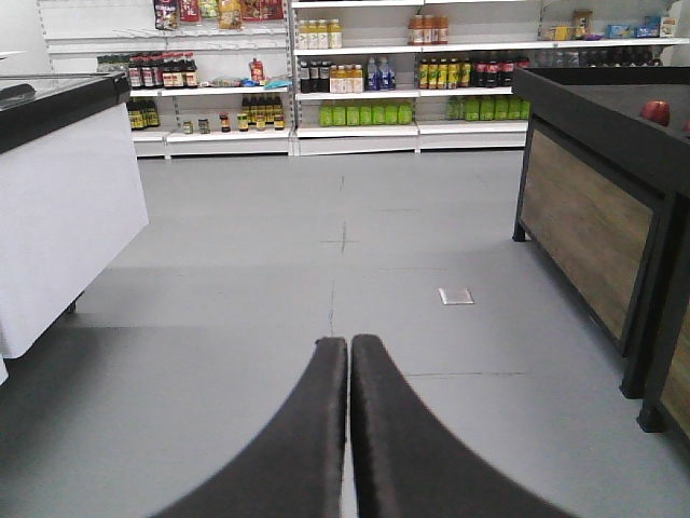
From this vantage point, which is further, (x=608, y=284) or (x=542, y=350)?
(x=542, y=350)

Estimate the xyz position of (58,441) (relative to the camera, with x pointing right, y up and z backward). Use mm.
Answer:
(-740, -522, -1407)

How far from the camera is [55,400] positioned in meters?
1.56

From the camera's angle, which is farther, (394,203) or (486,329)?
(394,203)

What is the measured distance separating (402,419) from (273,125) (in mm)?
4122

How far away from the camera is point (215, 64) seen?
4.08m

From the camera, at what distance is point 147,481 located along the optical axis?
1281mm

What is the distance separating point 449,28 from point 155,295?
2.97 metres

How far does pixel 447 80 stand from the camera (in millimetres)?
3865

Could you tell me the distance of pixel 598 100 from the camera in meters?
1.48

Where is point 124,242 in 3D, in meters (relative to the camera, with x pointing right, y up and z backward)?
(-0.700, -0.001, -1.725)

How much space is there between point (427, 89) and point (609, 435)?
9.867 feet

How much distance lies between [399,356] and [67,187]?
1.07 meters

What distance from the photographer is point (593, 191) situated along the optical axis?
1.66 metres

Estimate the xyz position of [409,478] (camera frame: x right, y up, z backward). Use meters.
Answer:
(0.008, -0.029, -0.066)

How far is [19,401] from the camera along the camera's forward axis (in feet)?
5.12

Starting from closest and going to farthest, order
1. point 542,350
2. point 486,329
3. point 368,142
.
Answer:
point 542,350
point 486,329
point 368,142

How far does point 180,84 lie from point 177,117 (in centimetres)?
39.8

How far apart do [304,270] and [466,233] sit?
2.714ft

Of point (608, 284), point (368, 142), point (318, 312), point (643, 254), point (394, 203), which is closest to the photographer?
point (643, 254)

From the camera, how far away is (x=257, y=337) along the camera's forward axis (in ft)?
5.98

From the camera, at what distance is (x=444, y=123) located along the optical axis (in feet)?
13.31

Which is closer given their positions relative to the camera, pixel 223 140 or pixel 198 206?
pixel 198 206
